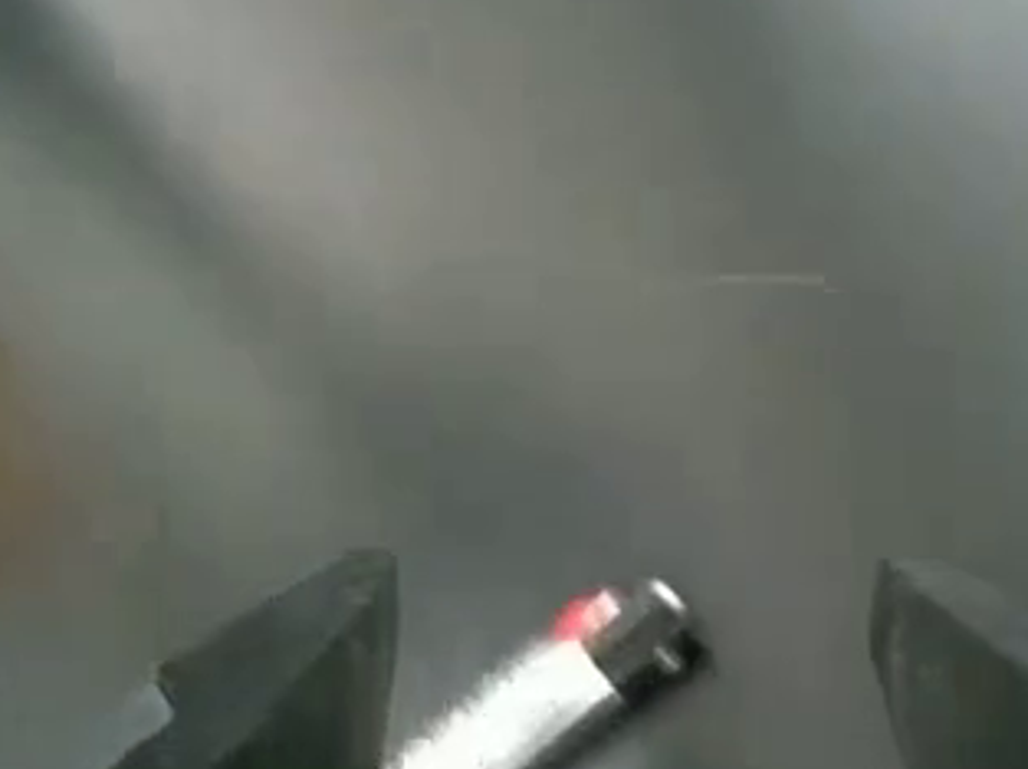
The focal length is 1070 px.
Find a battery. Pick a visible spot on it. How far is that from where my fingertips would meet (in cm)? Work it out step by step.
Where the fingertips would meet: at (643, 614), depth ≈ 11.0 cm
Battery: at (619, 652), depth ≈ 15.0 cm
Ahead = object depth - fingertip depth = 15.0 - 11.0 = 4.0 cm
Right of the fingertips ≈ 0.0 cm
Down from the fingertips ≈ 1.3 cm
Distance = sqrt(ahead^2 + right^2 + down^2) = sqrt(4.0^2 + 0.0^2 + 1.3^2) = 4.2 cm
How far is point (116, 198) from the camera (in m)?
0.264
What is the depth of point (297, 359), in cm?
21.3
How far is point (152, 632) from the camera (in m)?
0.195
